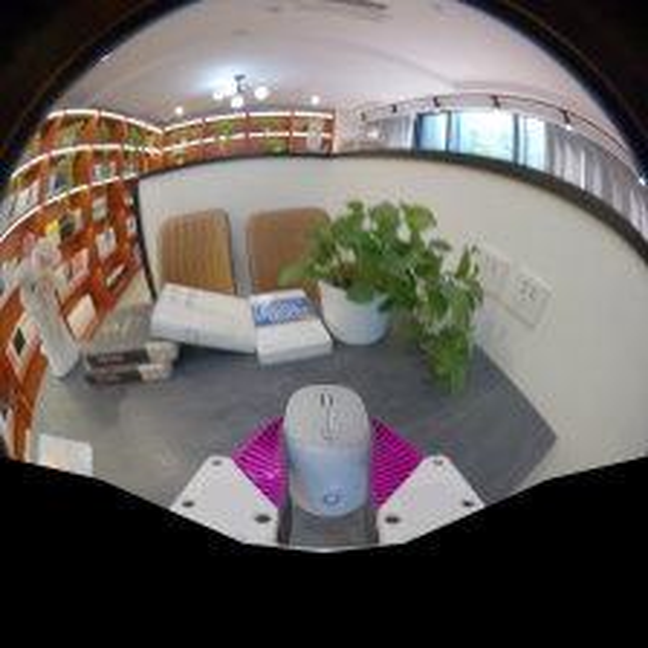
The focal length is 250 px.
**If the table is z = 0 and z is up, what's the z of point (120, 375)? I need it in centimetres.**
1.7

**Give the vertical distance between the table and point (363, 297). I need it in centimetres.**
15.3

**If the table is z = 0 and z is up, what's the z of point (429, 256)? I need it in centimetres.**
21.1

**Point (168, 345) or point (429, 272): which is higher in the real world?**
point (429, 272)

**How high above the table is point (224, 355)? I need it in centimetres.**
0.0

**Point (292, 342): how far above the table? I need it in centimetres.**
3.0

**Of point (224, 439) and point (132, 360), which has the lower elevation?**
point (224, 439)

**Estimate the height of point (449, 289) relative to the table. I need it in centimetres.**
17.4

